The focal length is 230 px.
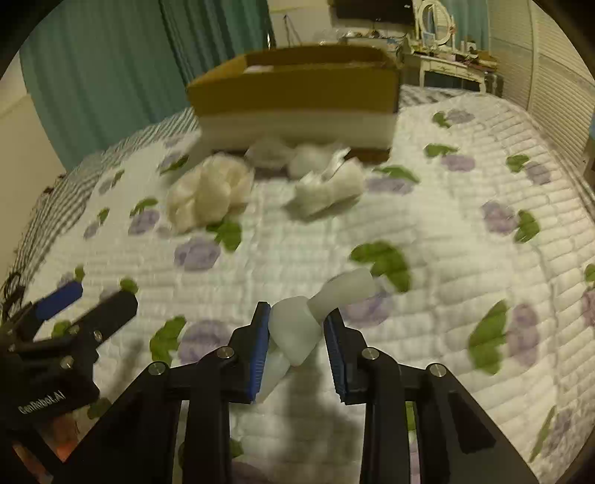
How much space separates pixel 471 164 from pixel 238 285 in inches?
10.85

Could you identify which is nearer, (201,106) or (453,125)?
(201,106)

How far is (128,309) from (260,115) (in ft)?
0.65

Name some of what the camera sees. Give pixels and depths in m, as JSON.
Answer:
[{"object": "open cardboard box", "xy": [298, 93], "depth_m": 0.172}, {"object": "flowered quilt", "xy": [446, 231], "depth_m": 0.147}, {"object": "white knotted soft roll", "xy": [298, 331], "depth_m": 0.112}]

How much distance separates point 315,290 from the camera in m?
0.15

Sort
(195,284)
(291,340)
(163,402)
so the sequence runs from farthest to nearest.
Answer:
(195,284), (291,340), (163,402)

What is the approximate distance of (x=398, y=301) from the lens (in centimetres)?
13.6

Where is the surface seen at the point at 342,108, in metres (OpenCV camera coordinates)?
(0.042, -0.129, 0.179)

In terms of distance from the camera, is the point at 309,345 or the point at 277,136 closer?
the point at 309,345

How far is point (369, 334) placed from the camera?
0.426 ft

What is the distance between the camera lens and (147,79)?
1.04 metres

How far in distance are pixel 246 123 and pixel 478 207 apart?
242 millimetres

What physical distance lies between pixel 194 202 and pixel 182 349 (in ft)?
0.43

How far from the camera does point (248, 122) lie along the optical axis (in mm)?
204

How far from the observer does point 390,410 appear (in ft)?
0.15

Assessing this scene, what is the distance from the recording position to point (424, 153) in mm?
222

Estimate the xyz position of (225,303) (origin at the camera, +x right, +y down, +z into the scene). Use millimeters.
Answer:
(-51, 38, 156)

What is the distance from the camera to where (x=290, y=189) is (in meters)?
0.21
